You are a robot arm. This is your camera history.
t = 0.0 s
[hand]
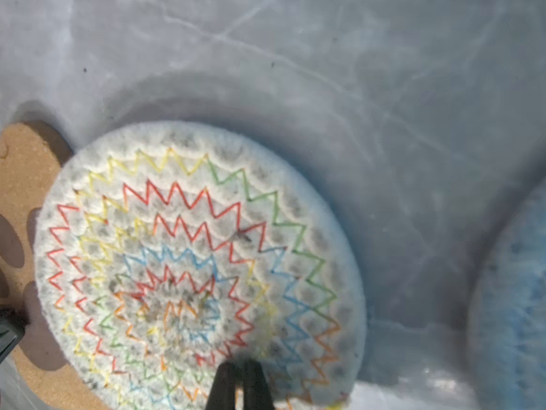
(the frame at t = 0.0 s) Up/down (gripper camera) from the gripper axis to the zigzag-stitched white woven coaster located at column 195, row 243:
Up
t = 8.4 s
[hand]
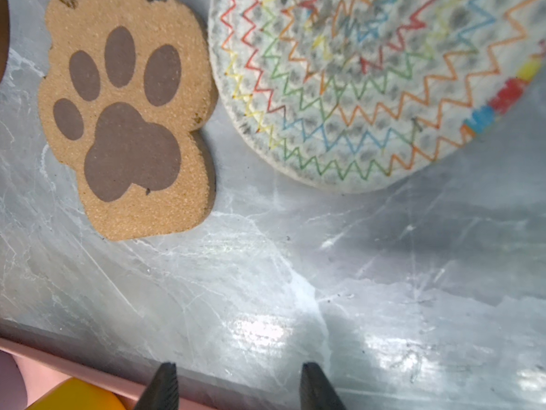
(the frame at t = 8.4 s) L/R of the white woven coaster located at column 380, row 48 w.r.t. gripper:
Right
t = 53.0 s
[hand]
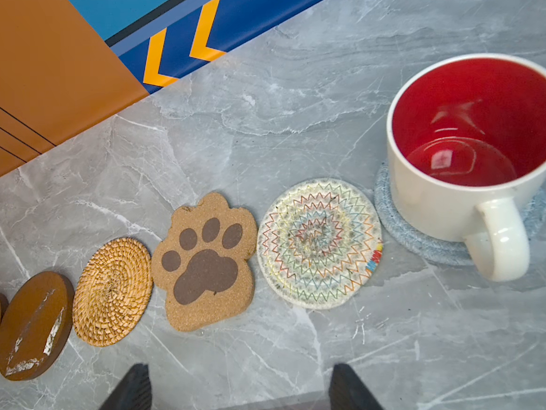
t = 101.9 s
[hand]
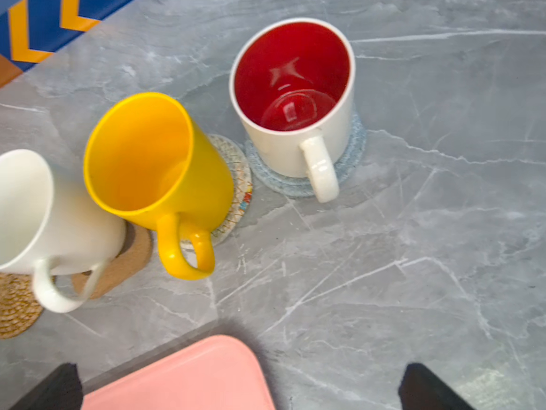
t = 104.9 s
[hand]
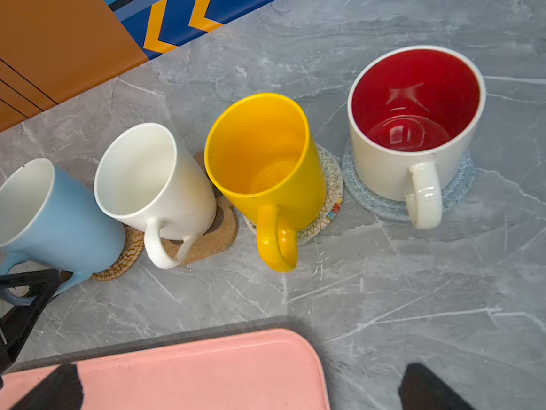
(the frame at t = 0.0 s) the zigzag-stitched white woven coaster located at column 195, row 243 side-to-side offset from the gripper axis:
Left: 12 mm
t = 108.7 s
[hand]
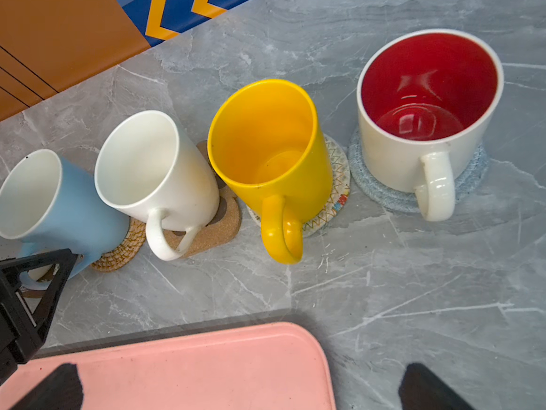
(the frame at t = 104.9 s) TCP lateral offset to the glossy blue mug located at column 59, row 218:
Left: 161 mm
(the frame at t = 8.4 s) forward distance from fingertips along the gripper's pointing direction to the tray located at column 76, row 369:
82 mm
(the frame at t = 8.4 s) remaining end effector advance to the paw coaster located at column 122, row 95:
93 mm
